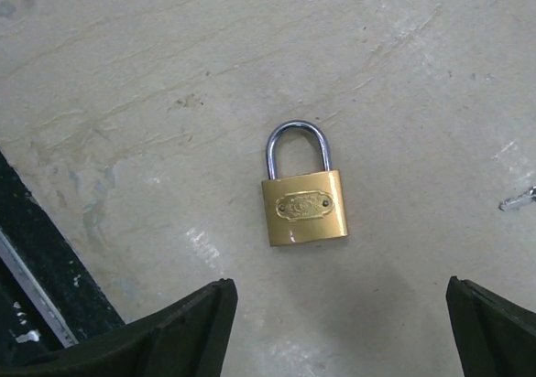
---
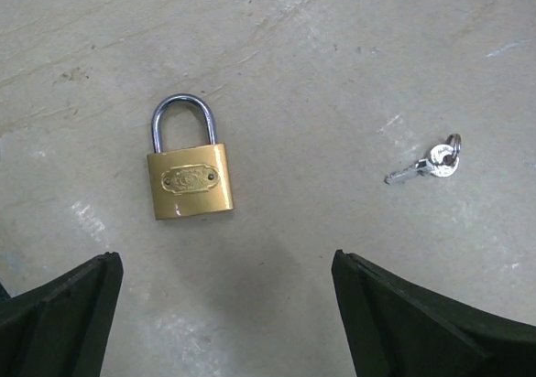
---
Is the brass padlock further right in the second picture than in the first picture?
no

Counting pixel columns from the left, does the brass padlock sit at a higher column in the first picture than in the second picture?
yes

